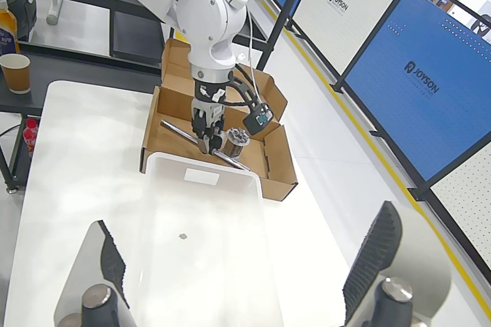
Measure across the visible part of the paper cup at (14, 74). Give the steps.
Actual size: about 10.4 cm
Edges: (14, 53), (14, 92)
Size in pixels = 92 - 53 = 39 px
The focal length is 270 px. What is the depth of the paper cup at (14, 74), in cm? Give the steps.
Depth = focal length * actual size / size in pixels = 270 * 10.4 / 39 = 72.0 cm
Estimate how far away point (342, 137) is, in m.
2.07
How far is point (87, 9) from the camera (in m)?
2.00
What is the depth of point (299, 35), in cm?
296.1
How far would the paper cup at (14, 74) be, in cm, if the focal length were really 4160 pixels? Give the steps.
Depth = focal length * actual size / size in pixels = 4160 * 10.4 / 39 = 1109.3 cm
